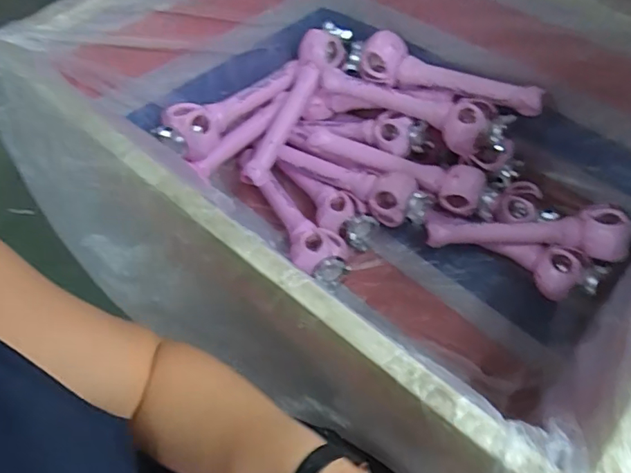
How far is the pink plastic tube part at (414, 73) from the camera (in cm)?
86.9
